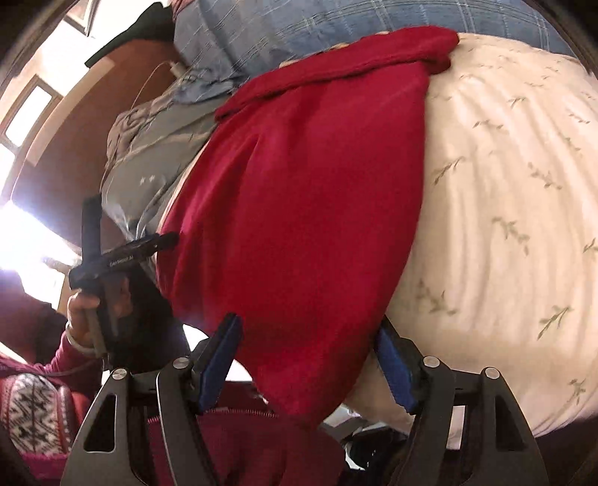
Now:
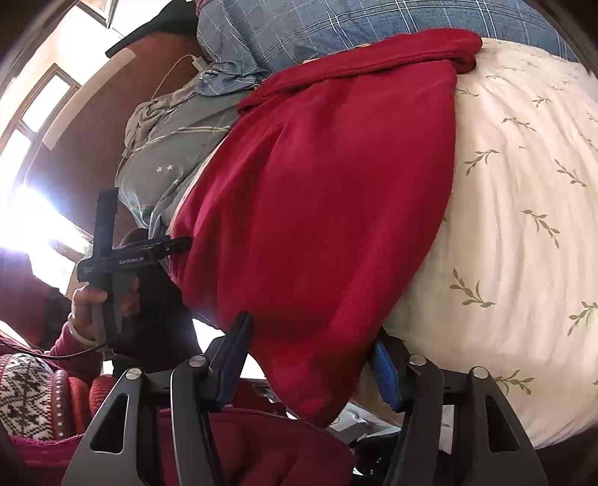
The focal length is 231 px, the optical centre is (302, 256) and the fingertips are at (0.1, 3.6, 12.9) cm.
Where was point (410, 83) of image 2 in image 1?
[382, 88]
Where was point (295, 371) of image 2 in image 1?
[285, 373]
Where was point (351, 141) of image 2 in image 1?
[325, 150]
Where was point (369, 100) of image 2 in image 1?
[342, 107]
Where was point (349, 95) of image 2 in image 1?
[322, 101]
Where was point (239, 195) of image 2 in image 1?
[219, 206]
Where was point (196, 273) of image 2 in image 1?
[182, 280]
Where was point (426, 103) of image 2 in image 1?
[396, 109]
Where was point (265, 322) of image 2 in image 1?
[253, 323]
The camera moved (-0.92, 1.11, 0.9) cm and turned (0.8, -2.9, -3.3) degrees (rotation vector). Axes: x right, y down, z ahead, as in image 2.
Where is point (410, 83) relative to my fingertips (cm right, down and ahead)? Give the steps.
In image 1: (382, 88)
Lens distortion: too large to triangulate
Depth ≈ 14.0 cm
Right of the camera ≈ 9.3 cm
Down from the camera ≈ -14.9 cm
Offset = (right, down, depth) - fingertips = (9.3, -14.9, 14.0) - (0.1, 3.6, 12.9) = (9.2, -18.5, 1.1) cm
Is that point where the fingertips would close? no
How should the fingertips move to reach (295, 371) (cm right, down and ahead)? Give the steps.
In image 1: (285, 373)
Lens distortion: too large to triangulate
Depth ≈ 11.8 cm
Right of the camera ≈ -0.4 cm
Down from the camera ≈ 6.4 cm
Offset = (right, down, depth) - fingertips = (-0.4, 6.4, 11.8) - (0.1, 3.6, 12.9) = (-0.5, 2.8, -1.1) cm
Is that point where the fingertips would close? no
